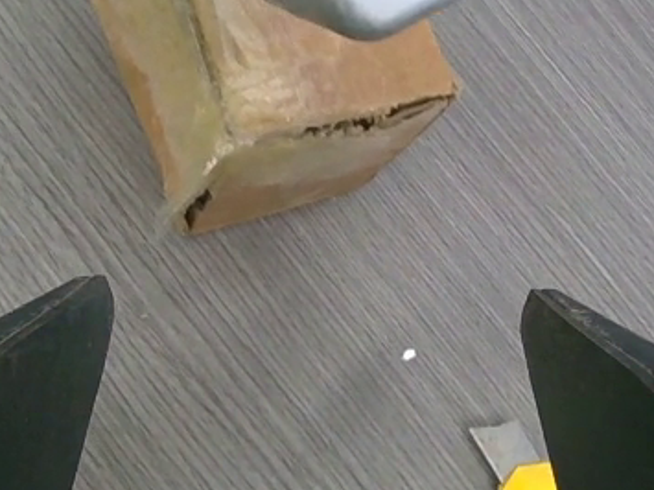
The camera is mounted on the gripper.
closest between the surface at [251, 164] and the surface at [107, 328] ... The surface at [107, 328]
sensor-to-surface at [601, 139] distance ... 12.3in
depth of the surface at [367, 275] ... 10.2in
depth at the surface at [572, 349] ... 4.8in
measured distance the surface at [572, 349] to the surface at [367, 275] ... 5.5in
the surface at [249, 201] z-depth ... 8.7in
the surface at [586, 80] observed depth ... 12.6in
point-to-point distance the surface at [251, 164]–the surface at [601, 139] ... 7.5in
